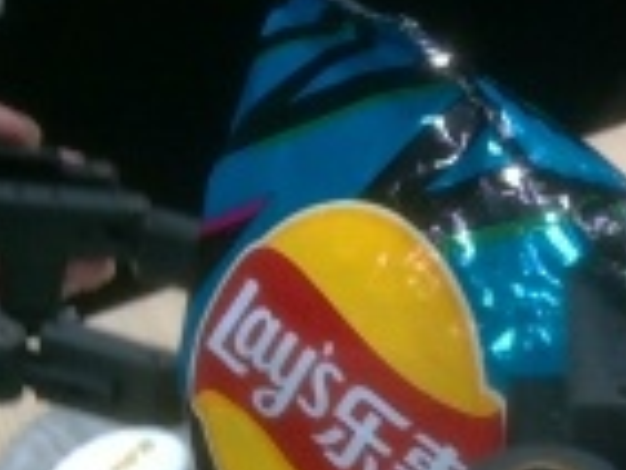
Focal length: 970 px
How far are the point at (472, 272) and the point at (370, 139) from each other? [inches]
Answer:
About 1.1 inches.
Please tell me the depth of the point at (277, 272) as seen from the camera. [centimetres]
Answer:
14.1 centimetres.
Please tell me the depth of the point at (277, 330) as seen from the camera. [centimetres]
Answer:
Maybe 14.1 centimetres.
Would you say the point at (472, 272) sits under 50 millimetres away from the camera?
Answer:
No
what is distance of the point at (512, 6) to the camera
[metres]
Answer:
I'd estimate 1.510 metres.
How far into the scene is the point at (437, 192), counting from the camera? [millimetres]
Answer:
Approximately 122 millimetres.
